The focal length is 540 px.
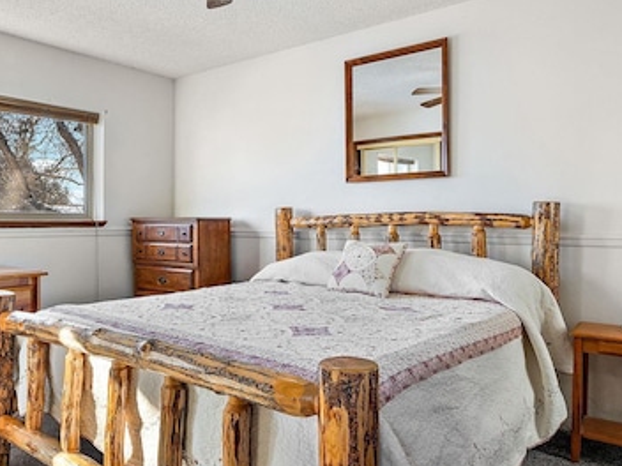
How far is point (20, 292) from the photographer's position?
3.19 metres

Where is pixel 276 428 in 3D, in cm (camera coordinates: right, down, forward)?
(-9, 50, 140)

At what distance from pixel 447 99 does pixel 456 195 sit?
61 cm

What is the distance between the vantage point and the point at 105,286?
4382 mm

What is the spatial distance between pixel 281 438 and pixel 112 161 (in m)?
3.64

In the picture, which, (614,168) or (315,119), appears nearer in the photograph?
(614,168)

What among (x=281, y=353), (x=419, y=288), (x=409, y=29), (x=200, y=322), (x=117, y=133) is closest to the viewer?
(x=281, y=353)

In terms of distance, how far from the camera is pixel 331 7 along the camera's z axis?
3.47 m

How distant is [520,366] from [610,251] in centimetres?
107

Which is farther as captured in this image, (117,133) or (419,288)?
(117,133)

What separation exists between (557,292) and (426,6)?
189 centimetres

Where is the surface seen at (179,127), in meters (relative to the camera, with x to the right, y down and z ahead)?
(-1.26, -1.00, 4.99)

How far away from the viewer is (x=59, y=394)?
6.65 ft

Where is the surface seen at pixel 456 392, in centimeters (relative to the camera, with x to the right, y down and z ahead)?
(45, 51, 185)

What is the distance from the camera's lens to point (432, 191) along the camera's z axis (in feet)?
12.3

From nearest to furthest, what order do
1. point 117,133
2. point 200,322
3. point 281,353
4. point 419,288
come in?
1. point 281,353
2. point 200,322
3. point 419,288
4. point 117,133

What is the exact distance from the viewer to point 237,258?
15.0ft

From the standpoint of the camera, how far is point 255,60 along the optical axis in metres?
4.48

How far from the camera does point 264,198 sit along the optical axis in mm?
4454

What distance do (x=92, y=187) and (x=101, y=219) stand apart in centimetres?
29

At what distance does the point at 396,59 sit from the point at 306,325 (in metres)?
2.26

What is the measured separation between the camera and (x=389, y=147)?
3842 millimetres

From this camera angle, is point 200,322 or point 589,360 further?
point 589,360
